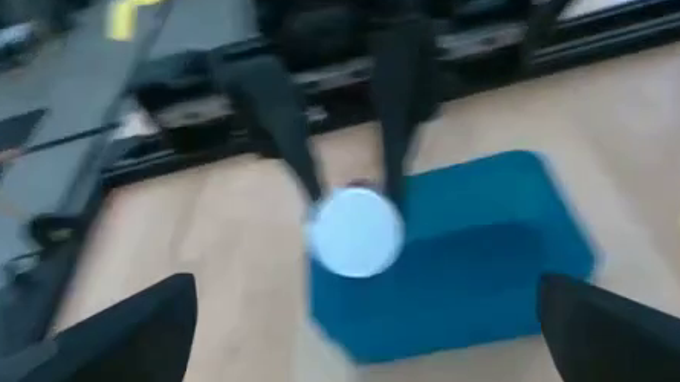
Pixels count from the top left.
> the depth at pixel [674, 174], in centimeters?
Approx. 40.8 centimeters
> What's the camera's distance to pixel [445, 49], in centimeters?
Approx. 22.1 centimeters
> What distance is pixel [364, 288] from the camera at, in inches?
Approx. 16.0 inches
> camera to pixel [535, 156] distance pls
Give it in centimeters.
Approx. 37.4 centimeters
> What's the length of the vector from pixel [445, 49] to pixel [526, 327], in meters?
Approx. 0.206 meters
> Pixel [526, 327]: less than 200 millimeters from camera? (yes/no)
No
